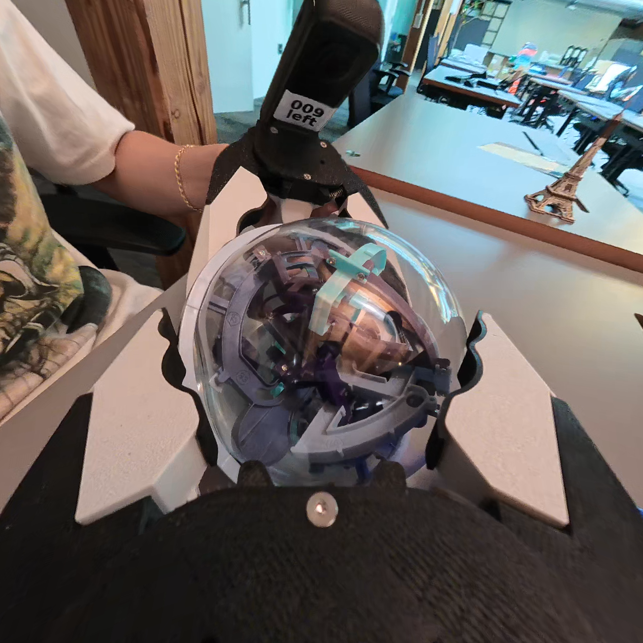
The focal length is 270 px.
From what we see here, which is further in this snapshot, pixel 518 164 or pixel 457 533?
pixel 518 164

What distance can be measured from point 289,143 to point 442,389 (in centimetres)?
19.6

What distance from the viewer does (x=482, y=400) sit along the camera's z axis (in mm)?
76

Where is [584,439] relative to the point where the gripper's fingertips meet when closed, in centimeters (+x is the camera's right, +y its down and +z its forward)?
(6.5, 4.3, -8.6)

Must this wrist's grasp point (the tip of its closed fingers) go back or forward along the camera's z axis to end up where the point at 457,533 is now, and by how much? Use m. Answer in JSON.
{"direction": "back", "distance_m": 0.106}

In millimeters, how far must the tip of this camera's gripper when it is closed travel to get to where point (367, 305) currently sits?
40

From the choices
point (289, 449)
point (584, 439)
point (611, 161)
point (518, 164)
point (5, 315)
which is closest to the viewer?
point (584, 439)

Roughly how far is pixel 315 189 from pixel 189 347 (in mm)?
149

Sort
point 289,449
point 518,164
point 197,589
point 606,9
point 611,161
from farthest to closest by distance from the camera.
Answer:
point 606,9, point 611,161, point 518,164, point 289,449, point 197,589

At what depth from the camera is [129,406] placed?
73 mm

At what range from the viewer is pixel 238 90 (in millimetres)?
3122

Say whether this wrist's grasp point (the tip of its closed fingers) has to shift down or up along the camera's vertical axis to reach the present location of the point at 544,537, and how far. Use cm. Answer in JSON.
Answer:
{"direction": "down", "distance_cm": 5.4}

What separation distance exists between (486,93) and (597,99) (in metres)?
3.532

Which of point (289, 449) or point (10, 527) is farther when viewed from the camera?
point (289, 449)

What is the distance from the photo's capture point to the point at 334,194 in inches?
8.48

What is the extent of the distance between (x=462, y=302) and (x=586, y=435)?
317mm

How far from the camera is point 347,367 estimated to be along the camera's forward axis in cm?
11.6

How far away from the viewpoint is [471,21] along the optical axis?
4.499 meters

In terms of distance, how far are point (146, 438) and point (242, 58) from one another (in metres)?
4.229

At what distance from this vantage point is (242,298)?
125 millimetres

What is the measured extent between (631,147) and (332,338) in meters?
4.302

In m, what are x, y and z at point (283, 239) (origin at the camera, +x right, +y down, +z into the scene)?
(-0.019, -0.041, 0.137)

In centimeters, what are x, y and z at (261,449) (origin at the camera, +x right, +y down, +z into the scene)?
(-2.6, 5.6, 11.7)

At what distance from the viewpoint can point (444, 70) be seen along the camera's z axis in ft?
8.680

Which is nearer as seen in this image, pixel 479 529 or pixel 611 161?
pixel 479 529

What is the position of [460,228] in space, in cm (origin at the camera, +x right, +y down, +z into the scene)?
(25.9, -17.3, 50.1)

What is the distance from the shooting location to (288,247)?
13.4 centimetres
